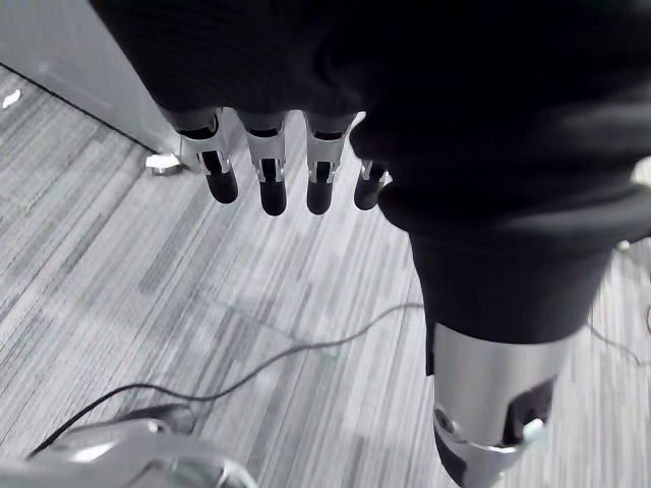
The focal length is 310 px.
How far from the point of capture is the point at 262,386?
0.60 m

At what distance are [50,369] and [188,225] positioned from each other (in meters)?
0.32

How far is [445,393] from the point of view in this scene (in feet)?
0.42

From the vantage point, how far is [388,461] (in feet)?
2.19

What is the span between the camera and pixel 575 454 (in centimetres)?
87.0

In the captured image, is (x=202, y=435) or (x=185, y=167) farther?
(x=185, y=167)

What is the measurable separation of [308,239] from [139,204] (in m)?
0.35

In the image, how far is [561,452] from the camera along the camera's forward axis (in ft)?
2.80

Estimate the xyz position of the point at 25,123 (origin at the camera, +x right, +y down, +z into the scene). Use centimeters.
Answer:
(-55.8, -23.6, 55.7)

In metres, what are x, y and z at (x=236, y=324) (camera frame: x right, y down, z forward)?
(-0.189, 0.143, 0.610)

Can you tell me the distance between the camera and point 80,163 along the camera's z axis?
57.9 centimetres

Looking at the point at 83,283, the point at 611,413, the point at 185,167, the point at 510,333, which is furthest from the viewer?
the point at 611,413

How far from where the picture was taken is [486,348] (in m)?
0.10

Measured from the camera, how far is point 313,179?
0.454ft

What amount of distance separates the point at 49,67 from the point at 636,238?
901mm

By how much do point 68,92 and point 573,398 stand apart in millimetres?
1524

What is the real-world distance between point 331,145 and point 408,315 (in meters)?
0.74

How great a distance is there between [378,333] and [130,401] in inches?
19.87

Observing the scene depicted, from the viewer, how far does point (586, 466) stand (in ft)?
2.87

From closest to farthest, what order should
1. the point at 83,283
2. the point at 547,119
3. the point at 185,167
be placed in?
the point at 547,119
the point at 83,283
the point at 185,167

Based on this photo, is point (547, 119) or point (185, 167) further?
point (185, 167)

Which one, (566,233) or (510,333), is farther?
(510,333)

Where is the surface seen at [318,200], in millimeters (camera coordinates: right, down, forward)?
(-7, -30, 174)
